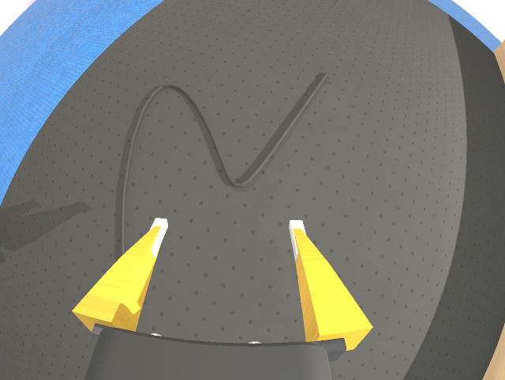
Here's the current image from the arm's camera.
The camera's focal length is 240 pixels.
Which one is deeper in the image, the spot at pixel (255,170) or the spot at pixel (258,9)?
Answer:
the spot at pixel (258,9)
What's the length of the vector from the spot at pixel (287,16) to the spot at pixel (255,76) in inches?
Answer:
6.7 inches
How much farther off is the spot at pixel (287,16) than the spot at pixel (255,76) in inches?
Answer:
1.8 inches
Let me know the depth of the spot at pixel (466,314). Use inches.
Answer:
8.2 inches
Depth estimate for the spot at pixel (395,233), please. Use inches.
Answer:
9.5 inches
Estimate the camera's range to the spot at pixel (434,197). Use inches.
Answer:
10.1 inches
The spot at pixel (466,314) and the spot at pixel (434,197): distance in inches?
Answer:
7.5 inches
